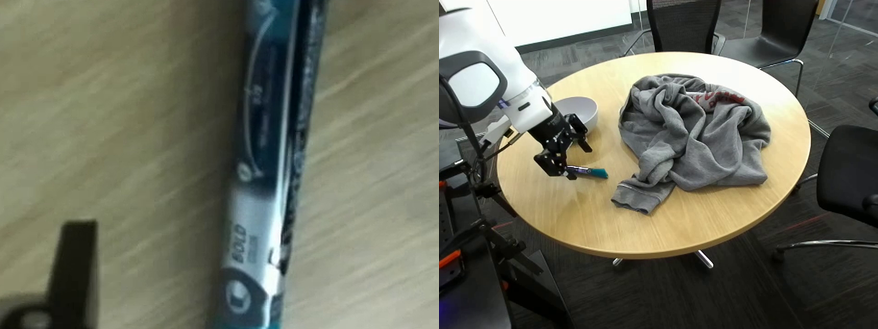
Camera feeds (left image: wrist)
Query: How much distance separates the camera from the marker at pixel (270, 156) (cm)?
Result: About 16.3 centimeters
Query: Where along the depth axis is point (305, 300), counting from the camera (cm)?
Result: About 21.0 centimeters
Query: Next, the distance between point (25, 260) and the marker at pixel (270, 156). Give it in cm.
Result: About 6.9 centimeters
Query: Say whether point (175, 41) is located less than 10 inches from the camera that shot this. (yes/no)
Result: Yes
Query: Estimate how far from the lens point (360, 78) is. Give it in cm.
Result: About 17.4 centimeters
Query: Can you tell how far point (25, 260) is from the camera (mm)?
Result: About 188 millimeters
